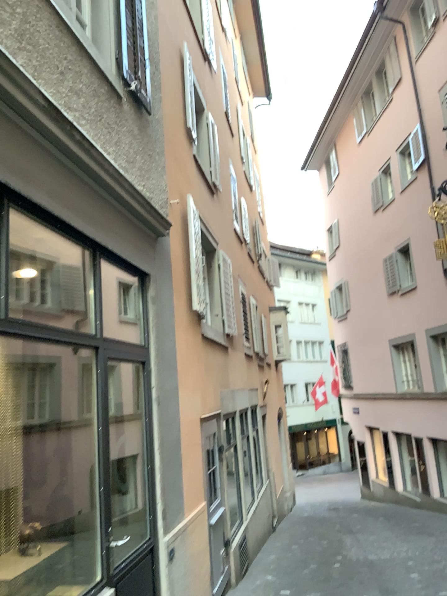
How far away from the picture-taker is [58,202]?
3.01m

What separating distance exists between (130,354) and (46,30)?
227cm

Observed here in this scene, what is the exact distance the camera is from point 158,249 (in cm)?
472

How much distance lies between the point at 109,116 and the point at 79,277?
1.42 meters

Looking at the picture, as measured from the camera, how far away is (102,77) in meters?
3.89

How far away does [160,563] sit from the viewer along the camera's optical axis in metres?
4.05

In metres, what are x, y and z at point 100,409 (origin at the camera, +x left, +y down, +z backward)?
(0.82, 0.75, -3.30)

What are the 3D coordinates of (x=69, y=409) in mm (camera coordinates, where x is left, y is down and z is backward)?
(1479, 1086, -4781)

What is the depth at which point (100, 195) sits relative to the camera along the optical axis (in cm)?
362

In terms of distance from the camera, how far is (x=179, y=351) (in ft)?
15.8

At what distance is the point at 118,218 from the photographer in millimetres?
3947

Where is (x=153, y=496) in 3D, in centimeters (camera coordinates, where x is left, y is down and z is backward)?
(61, 171, -428)

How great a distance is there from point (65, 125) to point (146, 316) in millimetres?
2075

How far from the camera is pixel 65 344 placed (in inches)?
117

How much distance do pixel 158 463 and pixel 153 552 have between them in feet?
2.25

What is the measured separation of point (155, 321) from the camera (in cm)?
472
